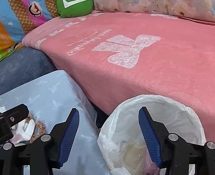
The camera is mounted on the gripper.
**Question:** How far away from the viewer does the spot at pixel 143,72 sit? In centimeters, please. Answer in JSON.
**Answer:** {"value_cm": 41}

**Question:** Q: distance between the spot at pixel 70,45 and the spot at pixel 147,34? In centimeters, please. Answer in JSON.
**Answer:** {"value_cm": 38}

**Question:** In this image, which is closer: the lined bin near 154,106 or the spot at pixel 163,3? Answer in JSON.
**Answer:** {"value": "lined bin near 154,106"}

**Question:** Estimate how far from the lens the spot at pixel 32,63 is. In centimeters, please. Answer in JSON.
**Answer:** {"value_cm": 75}

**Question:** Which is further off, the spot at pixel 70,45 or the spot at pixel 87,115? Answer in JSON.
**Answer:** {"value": "spot at pixel 70,45"}

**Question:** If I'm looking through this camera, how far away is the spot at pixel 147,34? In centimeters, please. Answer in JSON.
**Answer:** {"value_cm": 60}

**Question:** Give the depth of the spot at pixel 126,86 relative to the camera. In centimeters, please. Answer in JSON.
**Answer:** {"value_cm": 42}

